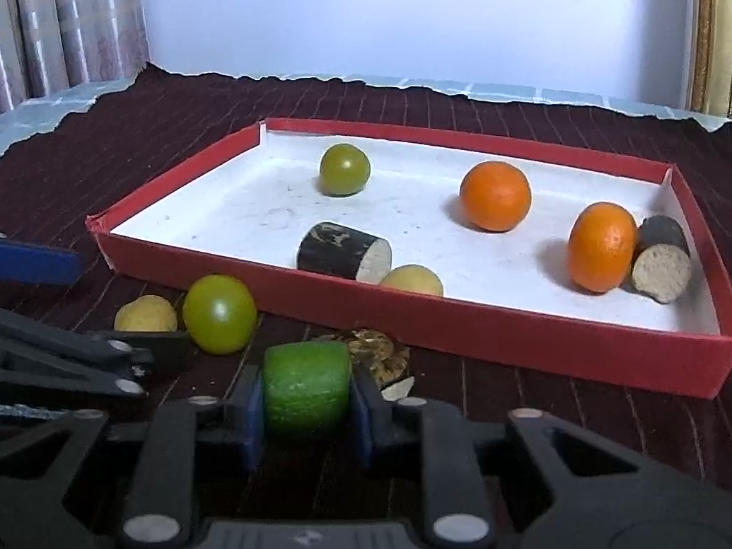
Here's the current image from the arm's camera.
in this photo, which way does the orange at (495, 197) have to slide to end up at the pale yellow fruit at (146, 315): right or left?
Left.
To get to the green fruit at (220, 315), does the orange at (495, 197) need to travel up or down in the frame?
Down.
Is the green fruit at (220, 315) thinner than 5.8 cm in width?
Yep.
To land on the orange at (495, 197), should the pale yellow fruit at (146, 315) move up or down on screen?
Up.
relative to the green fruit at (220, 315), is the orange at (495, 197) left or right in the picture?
Right.
